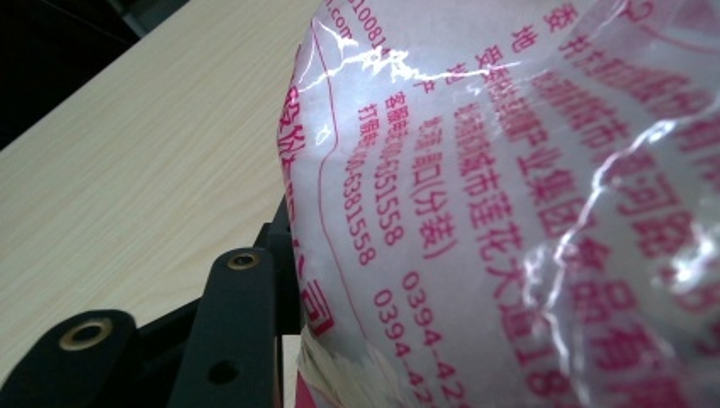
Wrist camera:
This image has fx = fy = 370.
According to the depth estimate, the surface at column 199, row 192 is 22.9 cm from the camera.
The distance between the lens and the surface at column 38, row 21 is 141.0 cm.
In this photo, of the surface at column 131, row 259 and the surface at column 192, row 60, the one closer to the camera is the surface at column 131, row 259.
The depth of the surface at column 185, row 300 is 18.6 cm.
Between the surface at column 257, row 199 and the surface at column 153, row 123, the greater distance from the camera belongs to the surface at column 153, row 123.
